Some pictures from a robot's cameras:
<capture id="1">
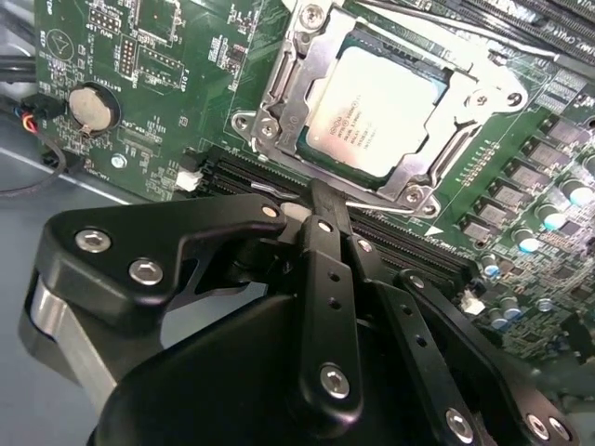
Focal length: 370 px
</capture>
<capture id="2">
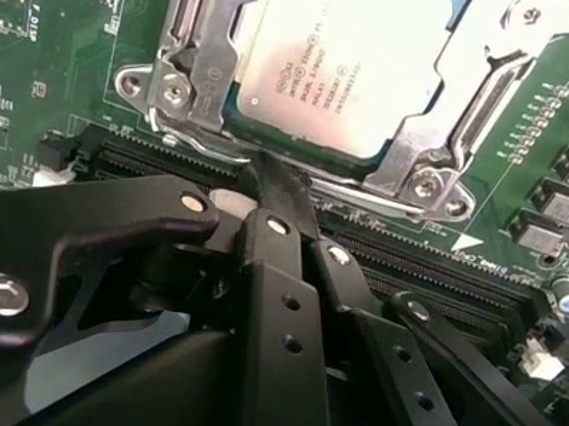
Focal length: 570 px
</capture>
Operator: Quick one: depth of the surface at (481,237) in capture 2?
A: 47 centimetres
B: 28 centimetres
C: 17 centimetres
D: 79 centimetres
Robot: C
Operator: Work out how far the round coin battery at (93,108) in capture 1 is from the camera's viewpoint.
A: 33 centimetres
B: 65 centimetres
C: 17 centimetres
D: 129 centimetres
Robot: C
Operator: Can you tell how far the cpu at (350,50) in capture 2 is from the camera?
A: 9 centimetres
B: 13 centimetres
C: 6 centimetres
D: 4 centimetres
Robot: B
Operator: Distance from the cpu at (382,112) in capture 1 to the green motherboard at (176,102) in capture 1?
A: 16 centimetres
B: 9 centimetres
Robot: B
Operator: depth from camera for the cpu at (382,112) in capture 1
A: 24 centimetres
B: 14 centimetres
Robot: B
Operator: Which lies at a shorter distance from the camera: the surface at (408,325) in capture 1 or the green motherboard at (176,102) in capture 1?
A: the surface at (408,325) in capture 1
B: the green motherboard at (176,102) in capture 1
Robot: A
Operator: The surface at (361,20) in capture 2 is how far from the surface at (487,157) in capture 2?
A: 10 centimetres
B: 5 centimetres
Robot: B
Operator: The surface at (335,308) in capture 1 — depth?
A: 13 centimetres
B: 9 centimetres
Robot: B
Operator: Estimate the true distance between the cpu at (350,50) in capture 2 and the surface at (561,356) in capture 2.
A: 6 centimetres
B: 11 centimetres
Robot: B
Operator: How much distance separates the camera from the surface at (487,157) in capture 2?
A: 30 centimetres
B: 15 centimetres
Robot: B
